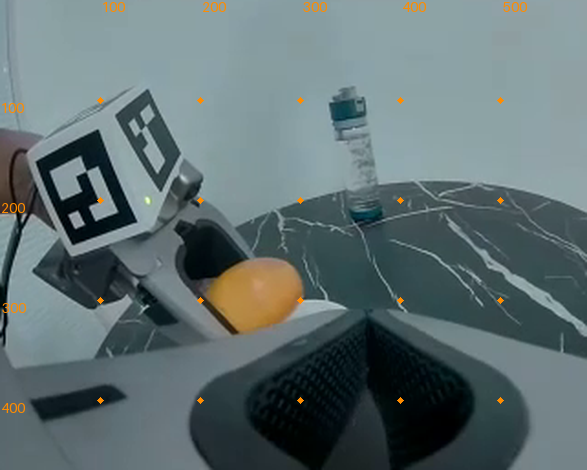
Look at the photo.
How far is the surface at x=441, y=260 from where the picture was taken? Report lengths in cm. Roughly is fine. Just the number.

35

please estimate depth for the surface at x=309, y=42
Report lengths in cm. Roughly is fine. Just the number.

61

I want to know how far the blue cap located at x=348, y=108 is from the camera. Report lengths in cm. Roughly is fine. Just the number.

44

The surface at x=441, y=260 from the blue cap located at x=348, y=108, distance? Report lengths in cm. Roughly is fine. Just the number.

30

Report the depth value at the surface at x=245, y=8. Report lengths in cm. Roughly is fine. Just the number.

60

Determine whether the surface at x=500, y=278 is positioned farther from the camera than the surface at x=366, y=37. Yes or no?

No

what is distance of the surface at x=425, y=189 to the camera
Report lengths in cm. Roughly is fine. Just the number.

58

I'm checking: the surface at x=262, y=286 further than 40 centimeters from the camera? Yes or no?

No

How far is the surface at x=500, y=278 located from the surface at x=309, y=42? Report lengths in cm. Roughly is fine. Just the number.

68

